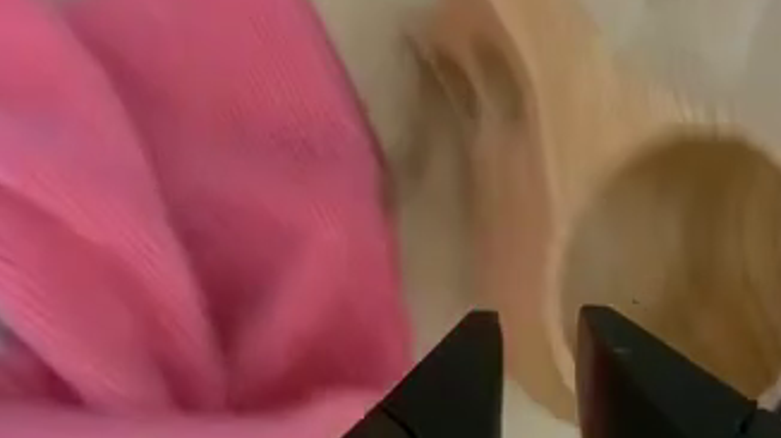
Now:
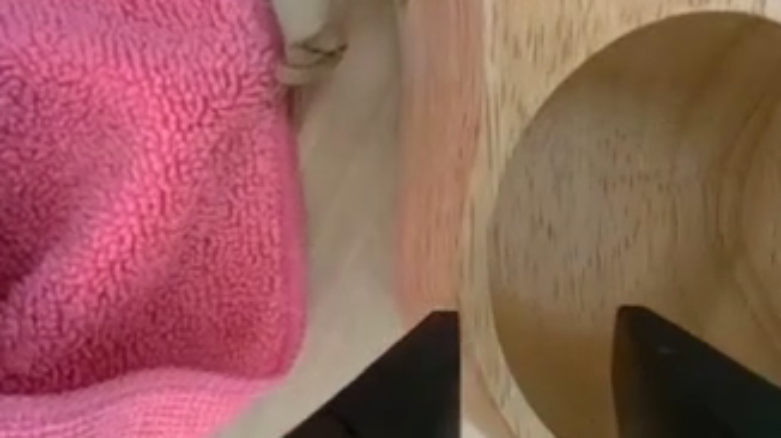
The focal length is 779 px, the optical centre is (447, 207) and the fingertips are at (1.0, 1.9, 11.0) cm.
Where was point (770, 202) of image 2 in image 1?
[730, 245]
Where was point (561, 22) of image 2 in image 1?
[592, 155]
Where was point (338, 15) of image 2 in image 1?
[420, 131]
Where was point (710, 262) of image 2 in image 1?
[693, 282]
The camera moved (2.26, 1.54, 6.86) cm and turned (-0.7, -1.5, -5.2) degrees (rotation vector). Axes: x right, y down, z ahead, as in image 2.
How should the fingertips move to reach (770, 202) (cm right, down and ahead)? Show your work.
Same point in image 1: (730, 245)
Lens distortion: small
With the camera's turn undone = (730, 245) rotated by (0.7, 1.5, 5.2) degrees = (749, 262)
Shift in y = 262 - 202 = 60 px
Pixels from centre = 262 - 207 = 55 px
Depth = (focal length * move down - pixels from centre * move ahead) / shift = (779 * 1.54 - 55 * 6.86) / 60 = (1199.66 - 377.3) / 60 = 822.36 / 60 = 13.7 cm
Right of the camera = (x - centre x) * depth / focal length = (770 - 447) * 13.7 / 779 = 5.7 cm
Down from the camera = (y - centre y) * depth / focal length = (202 - 207) * 13.7 / 779 = -0.1 cm
From the fingertips = (right, down, depth) - fingertips = (5.7, -0.1, 13.7) - (1.0, 1.9, 11.0) = (4.7, -2.0, 2.7) cm
If I closed now, would that point be between the fingertips? no
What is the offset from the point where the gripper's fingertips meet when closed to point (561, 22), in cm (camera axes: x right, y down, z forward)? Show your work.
Same point in image 1: (592, 155)
Lens distortion: small
With the camera's turn undone = (592, 155) rotated by (0.7, 1.5, 5.2) degrees = (618, 160)
Shift in y = 160 - 22 = 138 px
Pixels from centre = 160 - 207 = -47 px
Depth = (focal length * move down - pixels from centre * move ahead) / shift = (779 * 1.54 - (-47) * 6.86) / 138 = (1199.66 - (-322.42)) / 138 = 1522.08 / 138 = 11.0 cm
Right of the camera = (x - centre x) * depth / focal length = (561 - 447) * 11.0 / 779 = 1.6 cm
Down from the camera = (y - centre y) * depth / focal length = (22 - 207) * 11.0 / 779 = -2.6 cm
From the fingertips = (right, down, depth) - fingertips = (1.6, -2.6, 11.0) - (1.0, 1.9, 11.0) = (0.6, -4.5, 0.0) cm
If I closed now, would that point be between the fingertips? no
